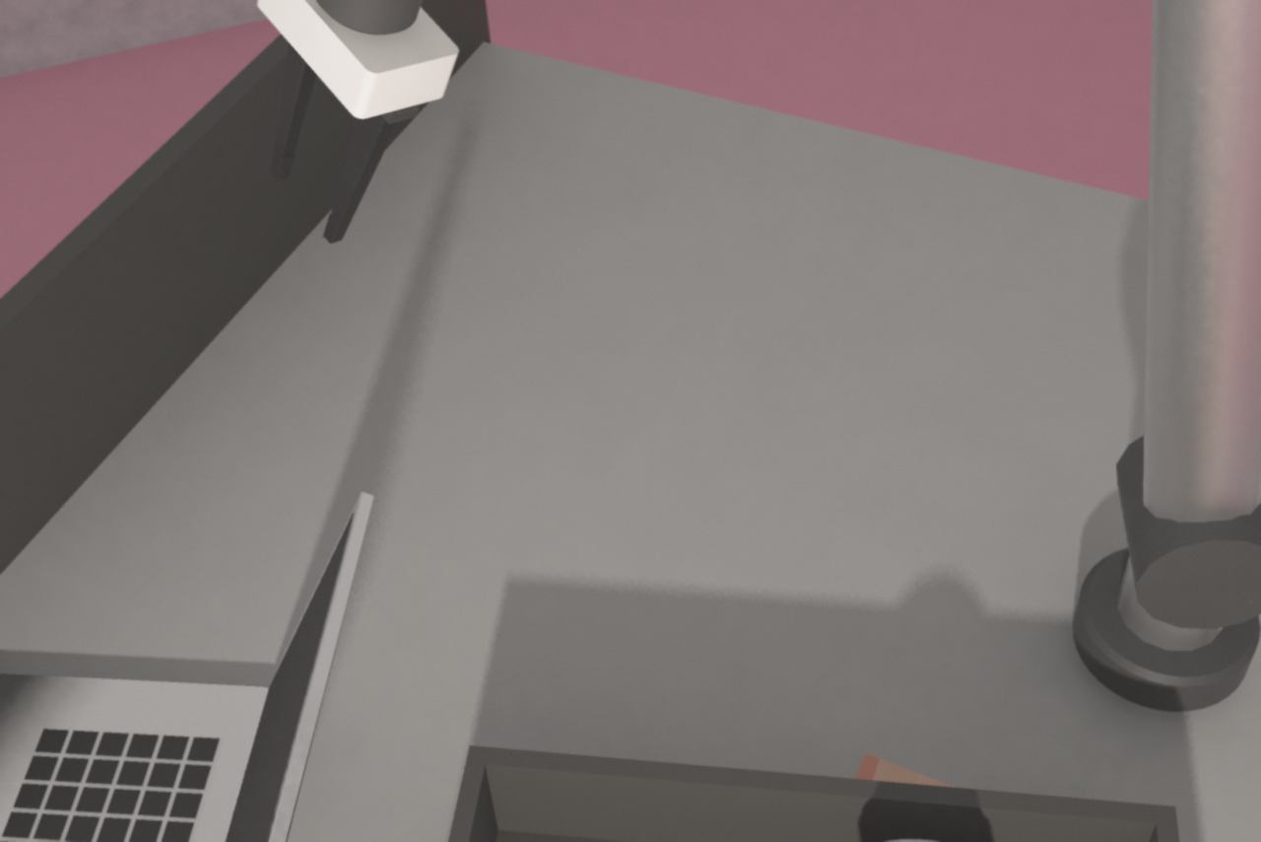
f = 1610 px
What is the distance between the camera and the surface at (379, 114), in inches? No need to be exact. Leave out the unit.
29
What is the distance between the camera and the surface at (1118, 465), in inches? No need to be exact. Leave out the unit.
38
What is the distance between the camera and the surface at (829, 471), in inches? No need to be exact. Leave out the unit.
44
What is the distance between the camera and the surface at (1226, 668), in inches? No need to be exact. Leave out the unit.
38
